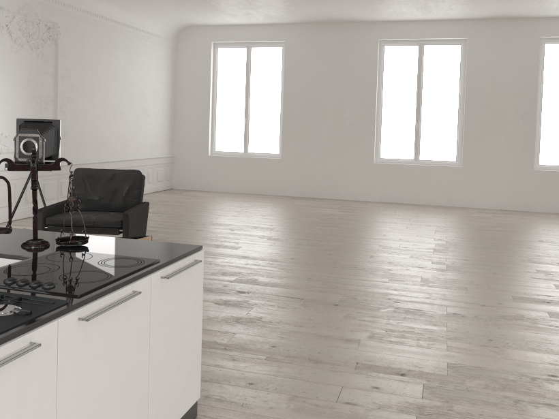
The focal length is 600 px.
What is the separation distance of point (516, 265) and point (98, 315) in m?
6.07

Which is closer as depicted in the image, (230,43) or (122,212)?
(122,212)

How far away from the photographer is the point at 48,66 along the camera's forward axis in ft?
30.7

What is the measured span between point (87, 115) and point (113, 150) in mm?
1121

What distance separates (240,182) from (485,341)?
968 centimetres

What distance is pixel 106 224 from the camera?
6.15 m

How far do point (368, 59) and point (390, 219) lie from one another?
4.00 meters

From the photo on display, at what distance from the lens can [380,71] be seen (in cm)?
1280

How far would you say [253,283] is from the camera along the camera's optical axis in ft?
19.3

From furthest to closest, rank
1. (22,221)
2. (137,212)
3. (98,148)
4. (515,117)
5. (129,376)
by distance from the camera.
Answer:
1. (515,117)
2. (98,148)
3. (22,221)
4. (137,212)
5. (129,376)

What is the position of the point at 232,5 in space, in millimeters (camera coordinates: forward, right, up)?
(11122, -895, 3876)

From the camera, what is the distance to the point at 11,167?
2.84 metres

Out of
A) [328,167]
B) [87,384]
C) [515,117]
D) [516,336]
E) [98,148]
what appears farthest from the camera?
[328,167]

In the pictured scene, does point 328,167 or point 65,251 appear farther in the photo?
point 328,167

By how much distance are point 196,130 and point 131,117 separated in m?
2.14

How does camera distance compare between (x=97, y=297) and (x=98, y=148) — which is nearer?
(x=97, y=297)

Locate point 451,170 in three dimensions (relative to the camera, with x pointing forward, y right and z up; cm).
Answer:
(1253, 354, 81)

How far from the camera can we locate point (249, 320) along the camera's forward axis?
476 cm

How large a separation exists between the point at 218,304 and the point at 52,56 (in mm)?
6244

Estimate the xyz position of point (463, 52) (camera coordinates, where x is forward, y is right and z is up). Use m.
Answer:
(12.30, 3.79, 3.22)

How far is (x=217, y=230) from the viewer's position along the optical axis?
8.72 metres

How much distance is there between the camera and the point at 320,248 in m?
7.70

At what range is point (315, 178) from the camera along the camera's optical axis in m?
13.3
